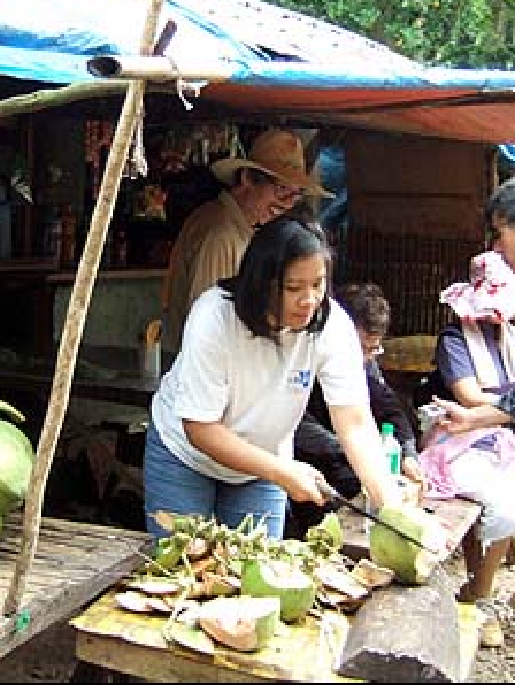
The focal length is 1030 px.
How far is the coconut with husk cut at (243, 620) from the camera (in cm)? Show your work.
Edge pixels: (196, 622), (280, 622)
Physical size ≈ 18.2 cm
Size in the image = 280 - 196 = 84 px
Depth = focal length · physical size / size in the image = 1030 · 18.2 / 84 = 223.2 cm
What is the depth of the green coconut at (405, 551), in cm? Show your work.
Edge pixels: (371, 523), (437, 567)
Physical size ≈ 19.4 cm
Size in the image = √((437 - 371)² + (567 - 523)²) = 79 px
Depth = focal length · physical size / size in the image = 1030 · 19.4 / 79 = 252.9 cm
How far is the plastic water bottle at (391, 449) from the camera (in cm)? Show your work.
Edge pixels: (386, 422), (398, 476)
Physical size ≈ 20.4 cm
Size in the image = √((398 - 386)² + (476 - 422)²) = 55 px
Depth = focal length · physical size / size in the image = 1030 · 20.4 / 55 = 382.0 cm
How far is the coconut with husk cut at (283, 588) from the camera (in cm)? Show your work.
Edge pixels: (240, 590), (316, 590)
Physical size ≈ 17.5 cm
Size in the image = 316 - 240 = 76 px
Depth = focal length · physical size / size in the image = 1030 · 17.5 / 76 = 237.2 cm
